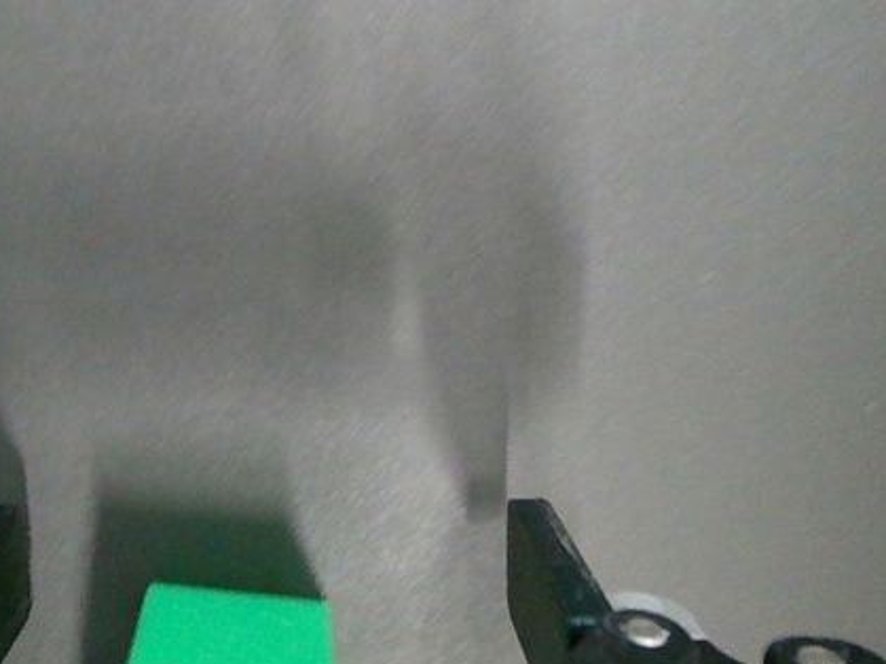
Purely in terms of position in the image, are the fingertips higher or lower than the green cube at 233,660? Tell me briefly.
In the image, the fingertips appear higher than the green cube at 233,660.
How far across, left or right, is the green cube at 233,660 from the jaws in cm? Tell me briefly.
Something like 0.4 cm left.
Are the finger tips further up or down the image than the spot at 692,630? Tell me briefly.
The finger tips are further up in the image.
